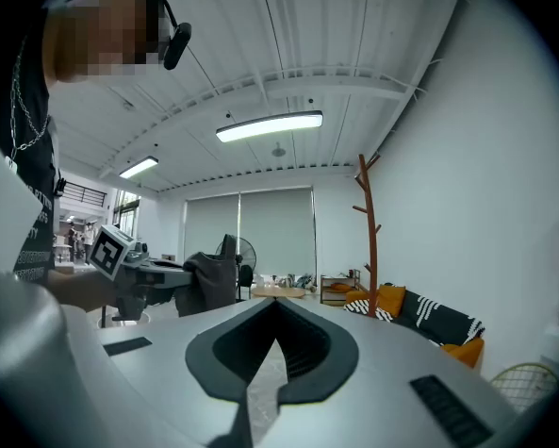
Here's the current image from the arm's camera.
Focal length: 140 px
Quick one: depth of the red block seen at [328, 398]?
I can't tell, because I don't see any red block.
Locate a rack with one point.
[371, 228]
